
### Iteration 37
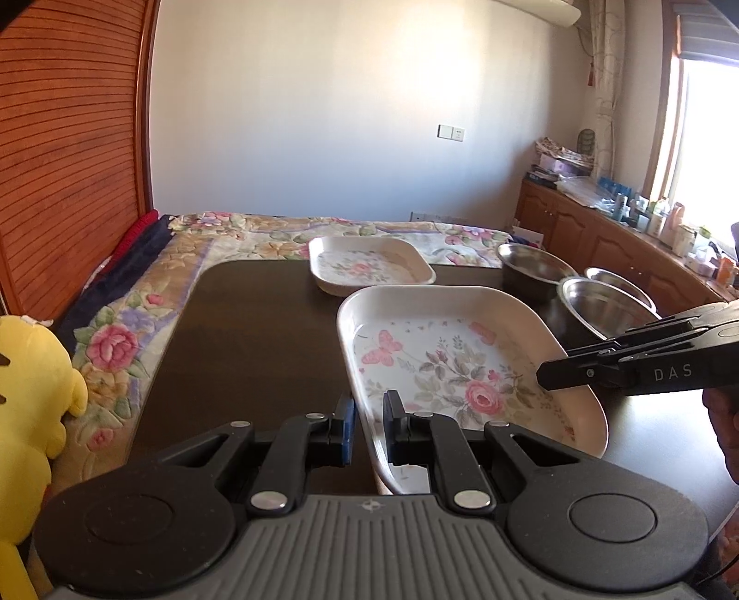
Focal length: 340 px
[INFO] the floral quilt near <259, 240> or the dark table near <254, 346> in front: The dark table.
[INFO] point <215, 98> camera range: 1.50 m.
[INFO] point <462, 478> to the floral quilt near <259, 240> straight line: 1.19 m.
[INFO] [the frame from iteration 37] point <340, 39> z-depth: 1.43 m.

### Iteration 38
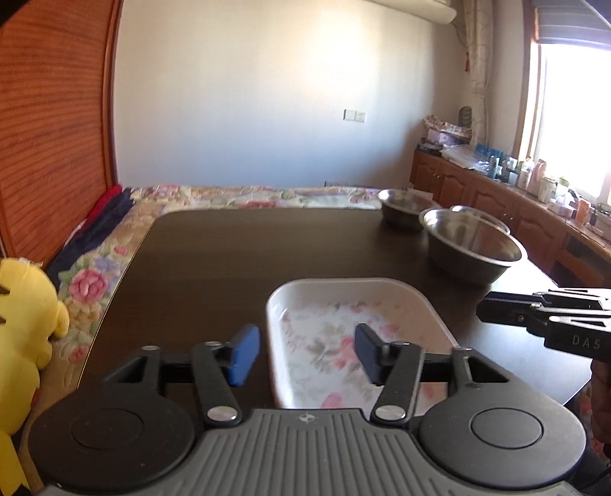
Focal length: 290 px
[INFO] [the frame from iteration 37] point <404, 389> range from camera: 0.18 m.
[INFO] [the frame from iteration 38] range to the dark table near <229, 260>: 0.34 m.
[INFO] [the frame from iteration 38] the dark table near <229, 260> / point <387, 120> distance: 2.12 m.
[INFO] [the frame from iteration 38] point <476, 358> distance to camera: 0.08 m.
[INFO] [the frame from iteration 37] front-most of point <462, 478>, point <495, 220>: Point <462, 478>.
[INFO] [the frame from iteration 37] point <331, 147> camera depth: 1.80 m.
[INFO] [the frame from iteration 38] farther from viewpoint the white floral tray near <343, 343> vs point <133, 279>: Point <133, 279>.
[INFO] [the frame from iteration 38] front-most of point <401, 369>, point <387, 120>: Point <401, 369>.
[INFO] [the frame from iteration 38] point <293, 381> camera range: 0.19 m.
